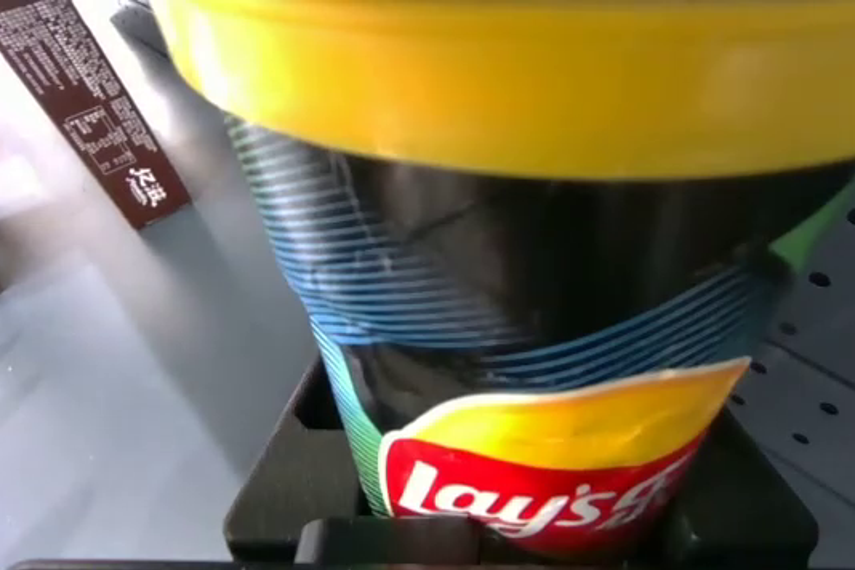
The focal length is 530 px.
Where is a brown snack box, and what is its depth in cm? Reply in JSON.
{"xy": [87, 96], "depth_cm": 30.4}
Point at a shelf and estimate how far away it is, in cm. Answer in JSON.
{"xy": [103, 353], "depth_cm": 29.7}
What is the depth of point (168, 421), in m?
0.26
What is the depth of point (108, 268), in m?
0.34
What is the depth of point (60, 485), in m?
0.25
